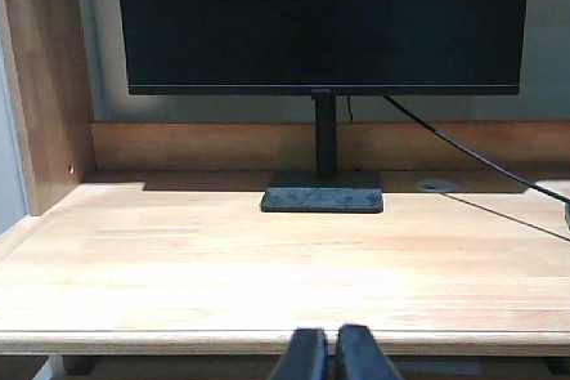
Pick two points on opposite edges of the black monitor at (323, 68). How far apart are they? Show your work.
Real size ≈ 52.2 cm
Edge pixels: (126, 68), (520, 68)
Size in the image = 520 − 126 = 394 px
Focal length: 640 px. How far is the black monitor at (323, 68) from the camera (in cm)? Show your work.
Distance = focal length × real size ÷ size in the image = 640 × 52.2 ÷ 394 = 84.8 cm
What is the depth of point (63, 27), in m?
0.90
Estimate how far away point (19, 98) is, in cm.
79.8
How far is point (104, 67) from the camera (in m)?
1.04
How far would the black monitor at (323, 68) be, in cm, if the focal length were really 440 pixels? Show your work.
Distance = focal length × real size ÷ size in the image = 440 × 52.2 ÷ 394 = 58.3 cm
